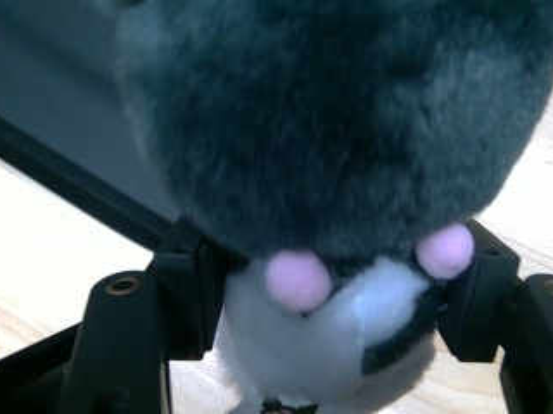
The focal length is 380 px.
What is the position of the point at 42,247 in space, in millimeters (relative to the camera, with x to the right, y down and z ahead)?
(-126, 22, 205)

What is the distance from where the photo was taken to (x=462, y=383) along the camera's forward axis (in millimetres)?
181

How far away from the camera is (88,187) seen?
7.96 inches

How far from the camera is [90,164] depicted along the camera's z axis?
0.203m

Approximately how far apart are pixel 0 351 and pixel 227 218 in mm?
205

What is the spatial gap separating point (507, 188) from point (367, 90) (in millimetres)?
144

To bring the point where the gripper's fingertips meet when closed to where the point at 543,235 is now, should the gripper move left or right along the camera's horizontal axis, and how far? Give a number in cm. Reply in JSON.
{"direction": "right", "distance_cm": 11.9}

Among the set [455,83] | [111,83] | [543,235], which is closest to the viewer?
[455,83]

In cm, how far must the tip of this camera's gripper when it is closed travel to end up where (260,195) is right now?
3.2

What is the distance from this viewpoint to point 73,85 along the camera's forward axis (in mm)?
205

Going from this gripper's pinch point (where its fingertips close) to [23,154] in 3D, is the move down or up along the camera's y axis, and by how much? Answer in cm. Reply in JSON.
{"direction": "up", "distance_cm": 3.5}

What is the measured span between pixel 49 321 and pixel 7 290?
0.029 meters

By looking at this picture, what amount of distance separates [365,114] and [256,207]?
30mm

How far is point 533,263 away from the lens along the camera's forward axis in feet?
0.590

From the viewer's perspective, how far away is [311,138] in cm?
7.9

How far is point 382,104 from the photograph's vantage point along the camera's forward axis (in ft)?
0.249

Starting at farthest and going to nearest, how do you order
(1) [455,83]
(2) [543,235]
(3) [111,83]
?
(3) [111,83], (2) [543,235], (1) [455,83]

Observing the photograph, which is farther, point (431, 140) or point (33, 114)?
point (33, 114)

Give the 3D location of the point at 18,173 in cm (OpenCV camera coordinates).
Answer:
(-14.0, -1.8, 20.7)

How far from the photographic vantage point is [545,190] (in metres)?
0.180

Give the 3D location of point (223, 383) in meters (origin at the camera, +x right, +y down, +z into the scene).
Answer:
(-0.027, 0.091, 0.192)

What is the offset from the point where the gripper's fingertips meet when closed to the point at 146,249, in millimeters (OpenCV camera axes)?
(-79, 15, 84)

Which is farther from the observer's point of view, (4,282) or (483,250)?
(4,282)

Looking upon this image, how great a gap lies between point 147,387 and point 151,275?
1.09 inches

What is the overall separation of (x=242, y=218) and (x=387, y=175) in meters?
0.029

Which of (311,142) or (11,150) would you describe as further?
(11,150)

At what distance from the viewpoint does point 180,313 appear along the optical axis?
7.8 cm
